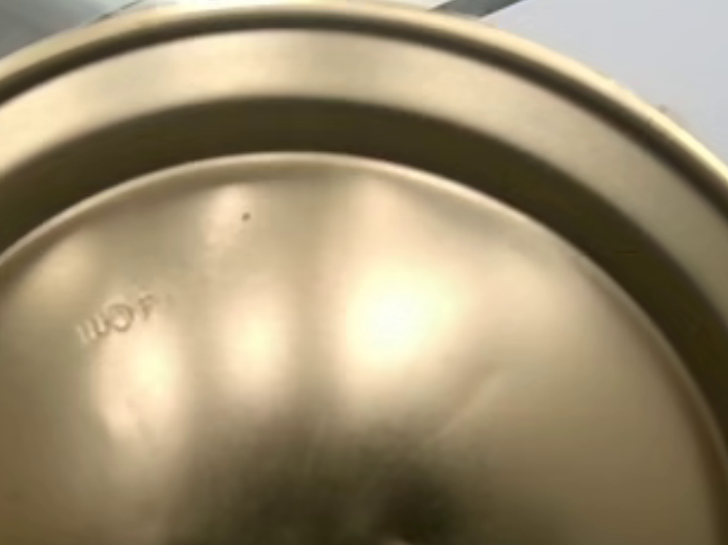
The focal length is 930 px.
Compute the depth of the point at [477, 385] in camera coordinates. Answer in meters.
Measured from the camera, the point at [477, 385] is 0.141 m away.
Compute the depth of the point at [458, 254] in camera coordinates. Answer in meters.
Measured from the camera, the point at [458, 254] is 0.144 m away.
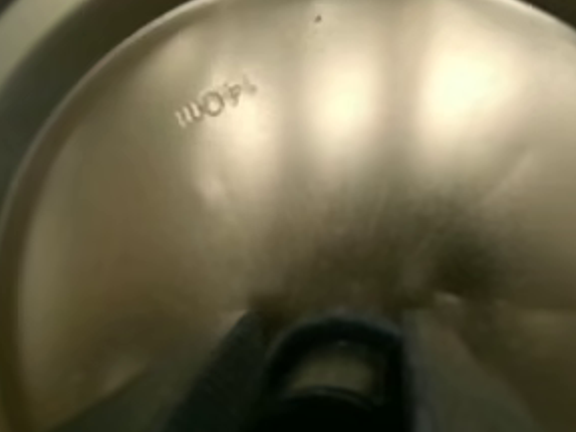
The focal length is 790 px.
Compute the depth of the point at [185, 232] in camera coordinates. Answer in meters.
Measured from the camera, the point at [185, 232] is 0.150 m away.
Compute the depth of the point at [556, 63] in camera coordinates. Answer in meters.
Measured from the camera, the point at [556, 63] is 0.135 m away.
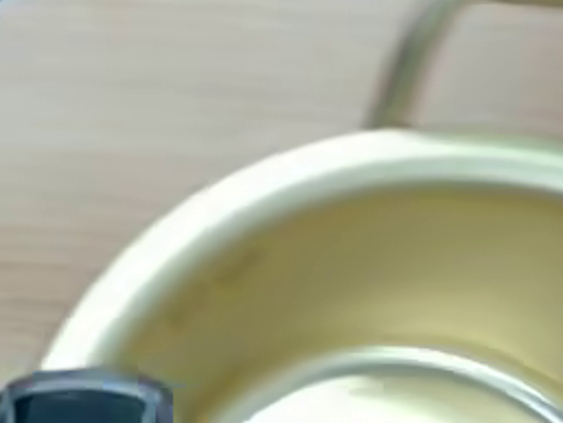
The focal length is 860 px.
Compute the depth of the point at [165, 172] in camera coordinates. Answer in meters.
Measured from the camera, the point at [165, 172] is 0.311 m away.
Compute the depth of the point at [169, 38] in camera coordinates. Answer in meters.
Measured from the camera, the point at [169, 38] is 0.339 m away.
